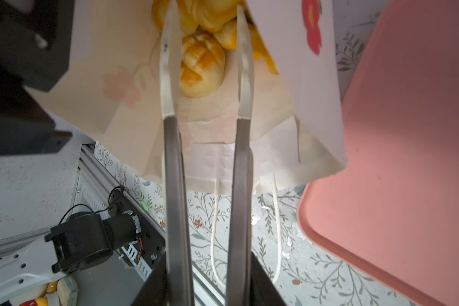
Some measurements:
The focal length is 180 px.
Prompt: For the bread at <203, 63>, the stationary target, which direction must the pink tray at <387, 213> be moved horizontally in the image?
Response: Left.

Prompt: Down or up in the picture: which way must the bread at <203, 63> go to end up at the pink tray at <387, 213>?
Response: Down.

